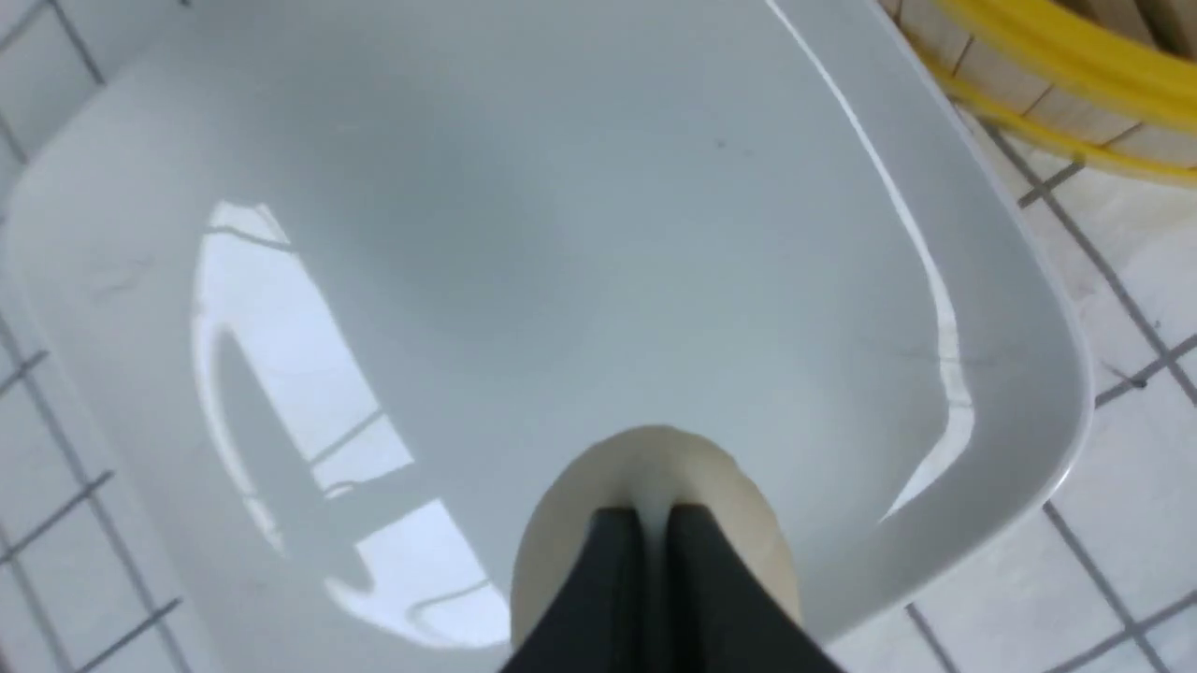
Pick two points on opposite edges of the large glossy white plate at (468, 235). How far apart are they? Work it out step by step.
Real span ~ 29.9 cm
Edge pixels: (45, 336), (1082, 336)
Span in pixels = 1082 - 45 = 1037 px
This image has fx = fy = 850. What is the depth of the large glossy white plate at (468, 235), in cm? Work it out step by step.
Depth = focal length * real span / span in pixels = 850 * 29.9 / 1037 = 24.5 cm
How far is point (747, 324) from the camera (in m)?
0.215
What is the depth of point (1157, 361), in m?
0.195
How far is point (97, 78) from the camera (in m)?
0.273
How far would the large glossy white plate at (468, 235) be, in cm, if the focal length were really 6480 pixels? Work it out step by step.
Depth = focal length * real span / span in pixels = 6480 * 29.9 / 1037 = 186.8 cm
